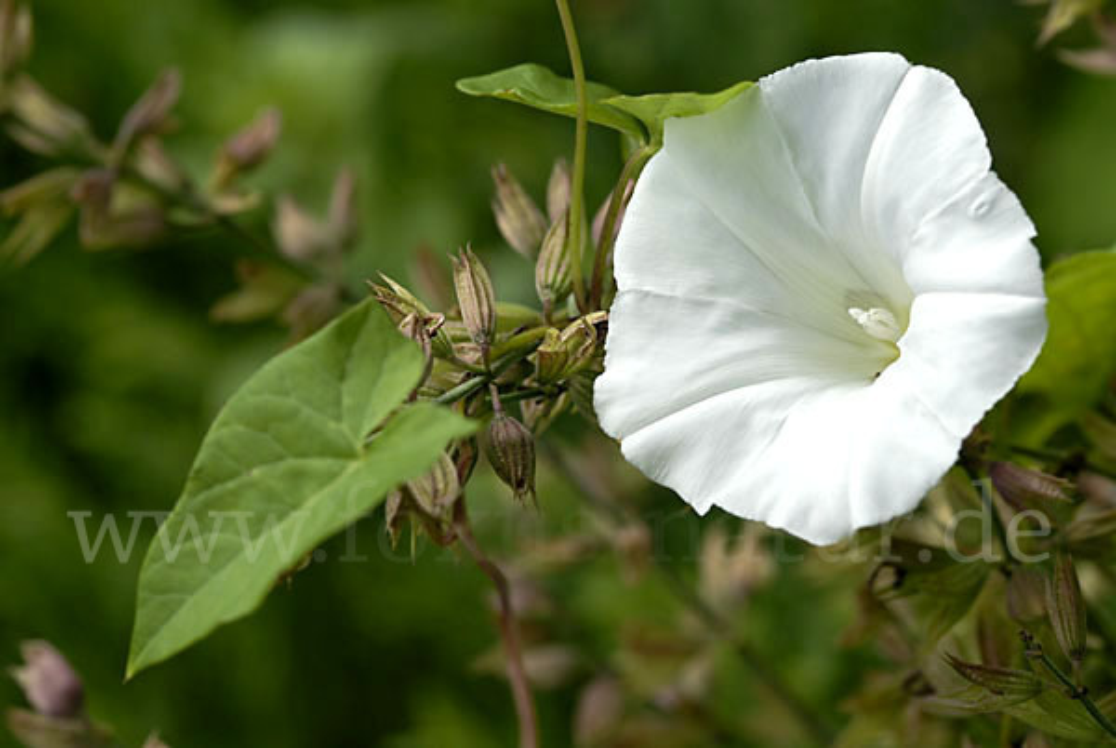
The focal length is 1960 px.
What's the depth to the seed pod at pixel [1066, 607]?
about 210 mm

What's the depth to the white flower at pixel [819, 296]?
about 223 mm

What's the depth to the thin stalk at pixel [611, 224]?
about 218 mm

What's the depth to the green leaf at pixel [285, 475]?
about 198 mm

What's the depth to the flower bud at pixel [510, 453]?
about 203 mm

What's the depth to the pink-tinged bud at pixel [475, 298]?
about 209 mm

